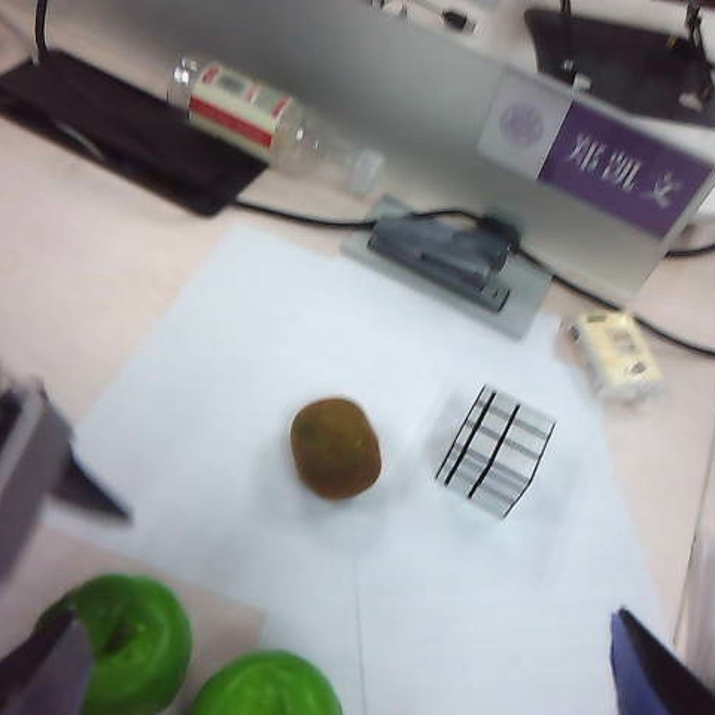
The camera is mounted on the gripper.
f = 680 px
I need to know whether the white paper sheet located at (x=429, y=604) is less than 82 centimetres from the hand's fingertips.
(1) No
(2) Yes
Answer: (2)
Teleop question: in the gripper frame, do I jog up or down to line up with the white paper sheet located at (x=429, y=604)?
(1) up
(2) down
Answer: (2)
